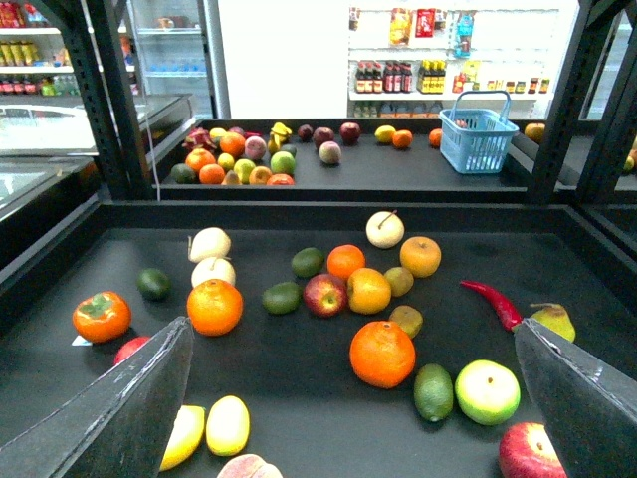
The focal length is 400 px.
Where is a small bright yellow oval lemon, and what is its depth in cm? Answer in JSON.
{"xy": [227, 425], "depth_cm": 49.2}
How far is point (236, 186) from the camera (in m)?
1.051
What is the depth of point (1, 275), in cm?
72.4
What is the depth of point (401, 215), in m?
0.976
